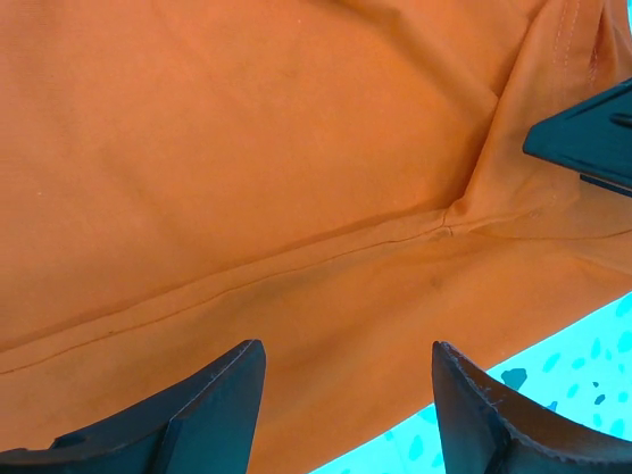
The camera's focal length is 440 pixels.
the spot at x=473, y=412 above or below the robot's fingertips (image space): below
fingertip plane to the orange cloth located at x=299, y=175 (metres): 0.10
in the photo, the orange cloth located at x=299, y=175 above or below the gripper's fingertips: above
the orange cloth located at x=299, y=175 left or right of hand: left
